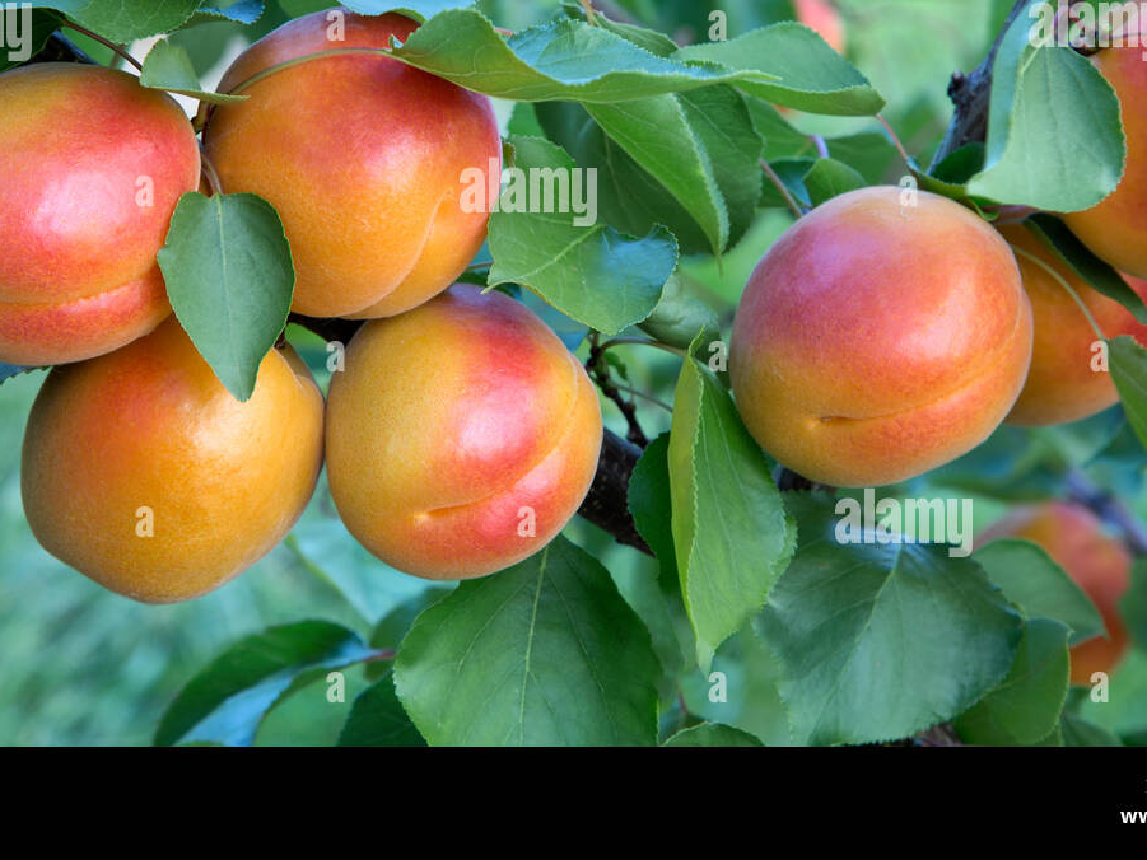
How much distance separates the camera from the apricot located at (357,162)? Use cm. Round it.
31 centimetres
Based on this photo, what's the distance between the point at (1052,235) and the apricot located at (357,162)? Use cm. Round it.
15 centimetres
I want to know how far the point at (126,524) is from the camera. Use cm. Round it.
32 centimetres
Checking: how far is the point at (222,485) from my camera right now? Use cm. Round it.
32 centimetres
